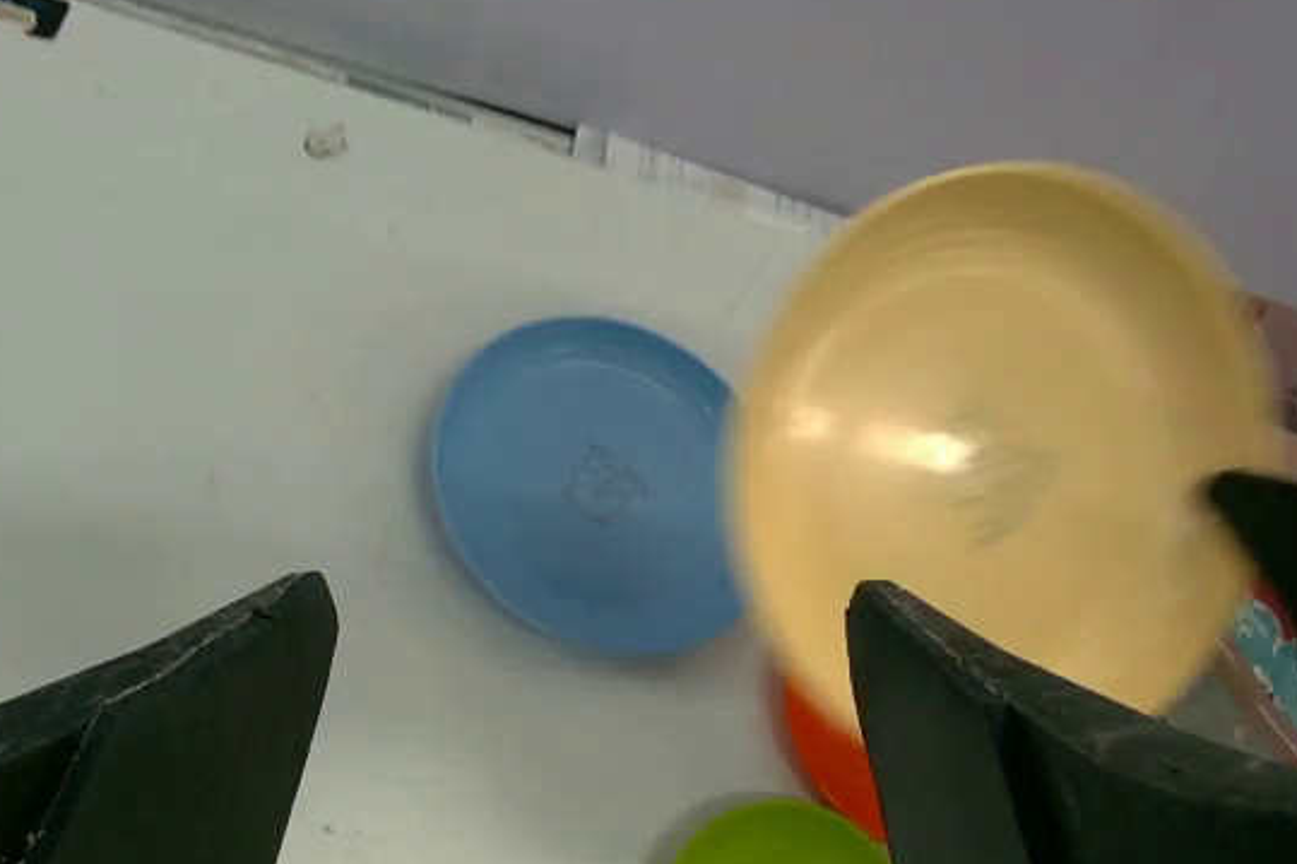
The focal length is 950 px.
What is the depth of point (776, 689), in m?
0.52
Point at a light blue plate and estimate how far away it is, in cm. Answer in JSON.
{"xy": [576, 446], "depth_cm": 52.9}
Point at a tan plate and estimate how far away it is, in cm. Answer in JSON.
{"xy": [999, 388], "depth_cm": 32.7}
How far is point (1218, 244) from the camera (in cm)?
71.5
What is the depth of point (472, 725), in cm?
44.8
